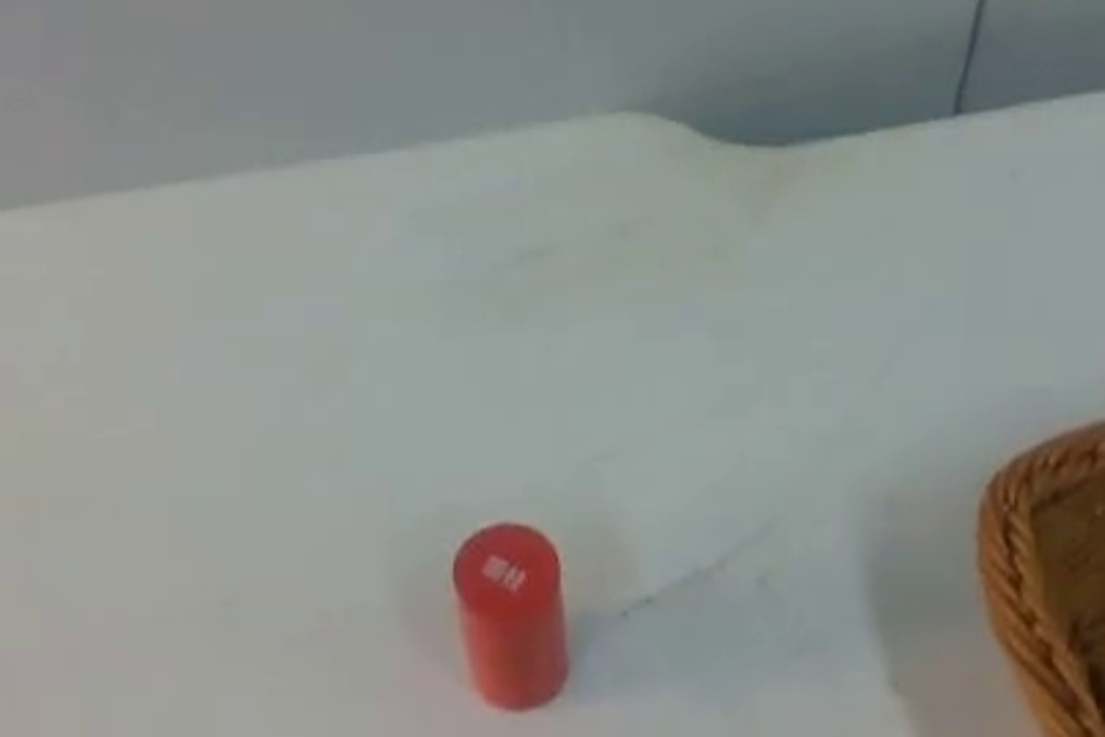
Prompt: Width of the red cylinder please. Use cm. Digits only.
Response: 2.9

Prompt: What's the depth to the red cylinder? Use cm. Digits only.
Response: 45.3

